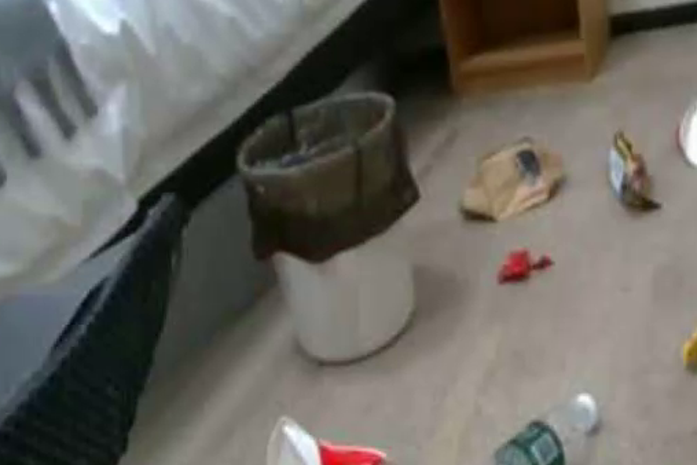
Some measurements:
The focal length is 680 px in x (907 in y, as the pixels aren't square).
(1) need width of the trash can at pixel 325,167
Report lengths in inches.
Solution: about 8.8 inches
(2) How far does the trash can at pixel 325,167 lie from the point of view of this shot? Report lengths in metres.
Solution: about 0.919 metres
